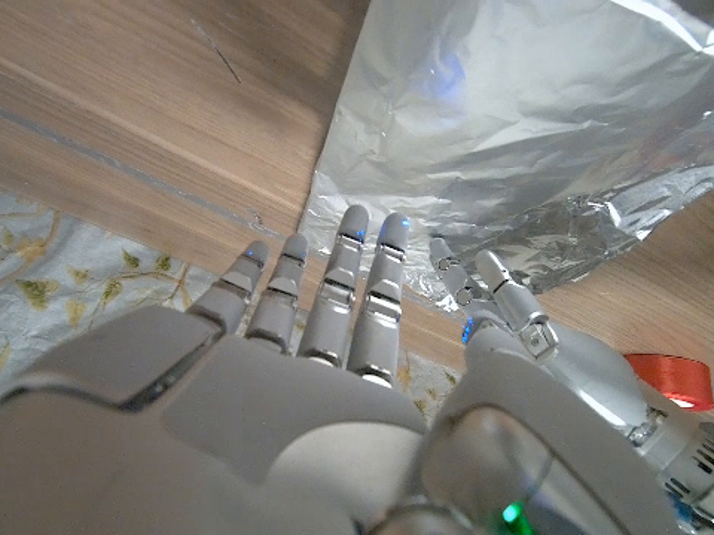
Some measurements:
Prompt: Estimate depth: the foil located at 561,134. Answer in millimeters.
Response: 179mm

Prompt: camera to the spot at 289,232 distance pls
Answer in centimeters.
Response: 37.5cm

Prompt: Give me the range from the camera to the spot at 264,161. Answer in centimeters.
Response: 27.4cm

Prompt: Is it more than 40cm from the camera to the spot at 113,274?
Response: Yes

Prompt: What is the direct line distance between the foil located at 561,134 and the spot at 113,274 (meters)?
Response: 0.625m

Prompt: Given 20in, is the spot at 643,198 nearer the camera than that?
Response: Yes

